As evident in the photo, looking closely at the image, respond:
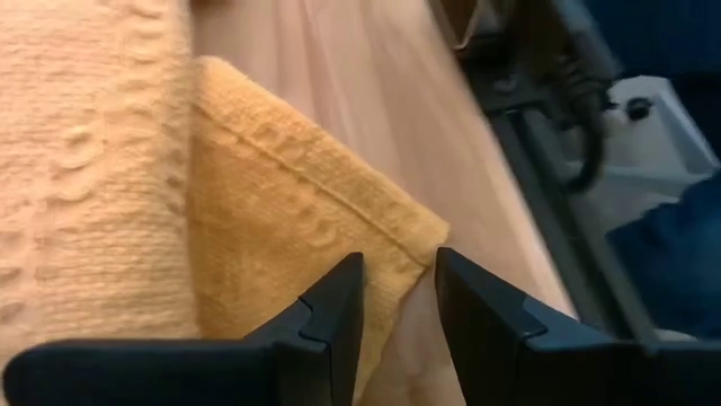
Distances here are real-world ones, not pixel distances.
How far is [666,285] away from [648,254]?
3.8 centimetres

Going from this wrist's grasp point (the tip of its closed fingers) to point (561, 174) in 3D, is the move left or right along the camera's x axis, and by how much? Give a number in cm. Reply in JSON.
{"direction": "right", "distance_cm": 5.8}

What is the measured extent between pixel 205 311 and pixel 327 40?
0.119 metres

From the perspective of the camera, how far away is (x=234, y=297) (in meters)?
0.111

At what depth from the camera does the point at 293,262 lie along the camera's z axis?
0.113 m

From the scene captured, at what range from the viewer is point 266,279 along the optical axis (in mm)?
112

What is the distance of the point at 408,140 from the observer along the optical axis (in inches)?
5.41

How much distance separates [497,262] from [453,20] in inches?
3.40

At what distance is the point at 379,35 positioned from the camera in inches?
6.28

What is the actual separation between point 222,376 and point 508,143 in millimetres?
123

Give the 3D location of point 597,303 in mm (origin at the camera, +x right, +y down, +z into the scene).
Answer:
(72, 30, 112)

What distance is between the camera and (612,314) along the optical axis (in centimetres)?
11.0

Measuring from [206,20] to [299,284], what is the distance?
127 mm

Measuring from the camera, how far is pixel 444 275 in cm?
9.4

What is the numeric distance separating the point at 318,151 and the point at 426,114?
5.0cm

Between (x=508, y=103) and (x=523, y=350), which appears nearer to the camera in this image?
(x=523, y=350)

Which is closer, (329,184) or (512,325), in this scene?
(512,325)

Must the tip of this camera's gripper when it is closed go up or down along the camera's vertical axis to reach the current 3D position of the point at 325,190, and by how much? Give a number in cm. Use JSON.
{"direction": "up", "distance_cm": 2.4}

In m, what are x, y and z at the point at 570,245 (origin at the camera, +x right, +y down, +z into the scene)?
(0.068, 0.013, 0.119)

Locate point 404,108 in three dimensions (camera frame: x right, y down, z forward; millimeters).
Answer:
(16, -38, 143)

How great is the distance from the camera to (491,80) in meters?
0.133

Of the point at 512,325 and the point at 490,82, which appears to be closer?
the point at 512,325

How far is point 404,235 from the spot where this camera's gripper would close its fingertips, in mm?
12

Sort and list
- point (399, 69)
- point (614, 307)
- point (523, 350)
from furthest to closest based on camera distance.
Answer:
point (399, 69), point (614, 307), point (523, 350)

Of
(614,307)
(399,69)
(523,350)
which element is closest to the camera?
(523,350)

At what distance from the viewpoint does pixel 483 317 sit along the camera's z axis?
0.235ft

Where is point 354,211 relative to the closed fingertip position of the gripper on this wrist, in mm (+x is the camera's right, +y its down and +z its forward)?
(-13, -17, 6)
